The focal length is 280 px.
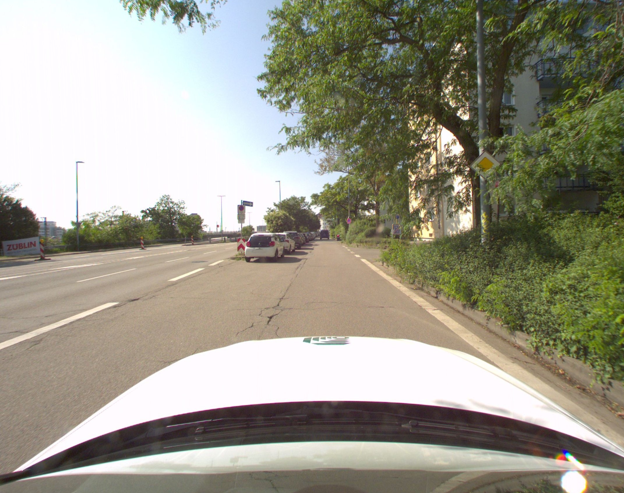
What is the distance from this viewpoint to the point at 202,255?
66.2 feet

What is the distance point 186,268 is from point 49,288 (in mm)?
4659

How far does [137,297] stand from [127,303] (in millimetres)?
629

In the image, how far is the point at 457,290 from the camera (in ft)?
17.1

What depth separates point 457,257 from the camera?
6.01 m

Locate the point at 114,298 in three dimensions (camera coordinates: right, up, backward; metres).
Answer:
(-4.69, -1.20, -7.00)

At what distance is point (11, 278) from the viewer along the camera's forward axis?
10.5 meters

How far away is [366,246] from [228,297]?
20423 millimetres

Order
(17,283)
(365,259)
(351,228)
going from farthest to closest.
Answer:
(351,228), (365,259), (17,283)

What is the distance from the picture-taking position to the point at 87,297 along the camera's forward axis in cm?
720

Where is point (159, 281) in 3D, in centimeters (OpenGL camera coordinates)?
(-489, -109, -933)

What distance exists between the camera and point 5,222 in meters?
29.3

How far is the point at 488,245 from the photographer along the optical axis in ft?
17.1

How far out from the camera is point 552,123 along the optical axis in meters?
2.63

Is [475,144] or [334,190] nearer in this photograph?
[475,144]

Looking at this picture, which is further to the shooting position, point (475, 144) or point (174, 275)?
point (174, 275)

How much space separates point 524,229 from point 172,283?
936cm

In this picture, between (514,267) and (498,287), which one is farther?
(514,267)

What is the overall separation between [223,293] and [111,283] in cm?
459

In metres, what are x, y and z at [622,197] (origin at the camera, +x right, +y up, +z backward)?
(18.20, 2.83, -15.78)

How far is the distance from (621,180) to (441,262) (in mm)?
18251

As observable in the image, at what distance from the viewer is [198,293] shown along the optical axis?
7.44m

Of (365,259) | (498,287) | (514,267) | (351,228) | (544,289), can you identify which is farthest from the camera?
(351,228)
